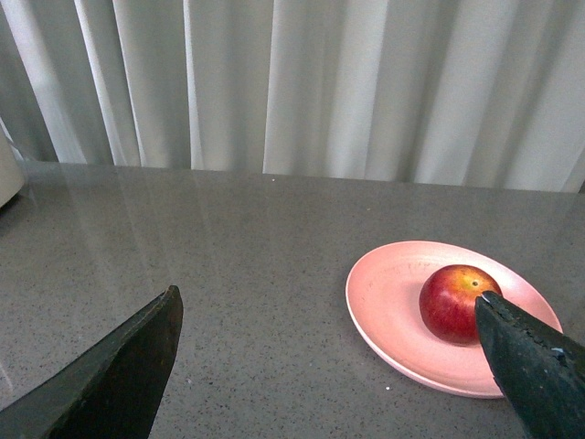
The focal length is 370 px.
Swinging the camera right or left: which one points it more away from the apple? Format: JSON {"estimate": "left"}
Which answer, right or left, is the true side of the gripper where the apple sits in the camera view? Format: JSON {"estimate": "right"}
Poking the plate at <387, 279> so it moves away from the image's vertical centre line: right or left side? Format: JSON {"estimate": "left"}
